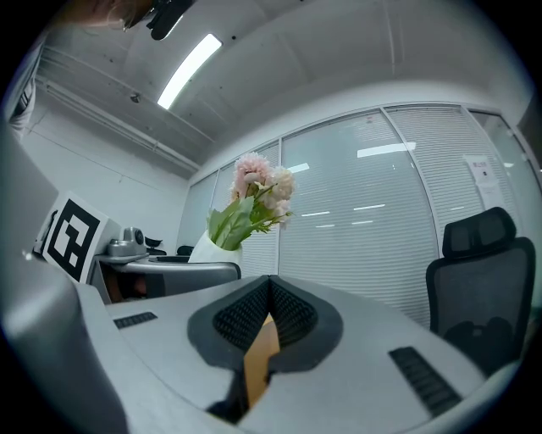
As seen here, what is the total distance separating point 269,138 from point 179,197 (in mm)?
2087

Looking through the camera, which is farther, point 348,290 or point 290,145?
point 290,145

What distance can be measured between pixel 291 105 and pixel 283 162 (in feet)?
3.229

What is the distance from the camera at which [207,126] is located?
2239mm

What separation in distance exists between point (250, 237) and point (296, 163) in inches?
30.73

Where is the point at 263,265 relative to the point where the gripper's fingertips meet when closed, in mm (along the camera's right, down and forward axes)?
(-59, 344, 849)

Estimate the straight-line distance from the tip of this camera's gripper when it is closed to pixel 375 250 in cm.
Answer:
80.4

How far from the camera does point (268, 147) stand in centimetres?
134.4

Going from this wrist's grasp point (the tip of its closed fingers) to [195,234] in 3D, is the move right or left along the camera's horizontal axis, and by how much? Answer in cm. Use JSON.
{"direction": "left", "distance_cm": 110.0}

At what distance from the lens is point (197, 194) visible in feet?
6.550

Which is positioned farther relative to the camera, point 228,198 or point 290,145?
point 228,198

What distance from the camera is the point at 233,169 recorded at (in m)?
1.606

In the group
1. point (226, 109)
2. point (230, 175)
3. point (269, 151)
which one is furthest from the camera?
point (226, 109)

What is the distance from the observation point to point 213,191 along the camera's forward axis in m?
1.687

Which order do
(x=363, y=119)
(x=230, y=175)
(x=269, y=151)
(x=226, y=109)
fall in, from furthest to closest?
(x=226, y=109)
(x=230, y=175)
(x=269, y=151)
(x=363, y=119)

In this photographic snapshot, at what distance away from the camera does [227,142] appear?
1976mm

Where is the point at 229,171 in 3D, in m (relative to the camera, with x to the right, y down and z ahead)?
(-0.587, -0.588, 1.642)

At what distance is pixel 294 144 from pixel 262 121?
2.760 feet

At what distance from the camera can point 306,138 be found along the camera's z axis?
1104mm

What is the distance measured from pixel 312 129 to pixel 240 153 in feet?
3.212

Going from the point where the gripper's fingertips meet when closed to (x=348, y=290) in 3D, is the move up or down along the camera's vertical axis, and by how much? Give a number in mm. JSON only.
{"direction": "down", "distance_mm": 393}

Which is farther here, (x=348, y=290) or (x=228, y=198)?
(x=228, y=198)

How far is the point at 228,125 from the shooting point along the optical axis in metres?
2.194

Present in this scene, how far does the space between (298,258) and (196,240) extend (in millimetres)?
1432

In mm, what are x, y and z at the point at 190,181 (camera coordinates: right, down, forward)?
(-1704, -692, 2378)

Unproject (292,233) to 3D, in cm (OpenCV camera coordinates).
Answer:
(14.9, 13.7, 92.0)

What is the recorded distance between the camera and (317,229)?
0.835m
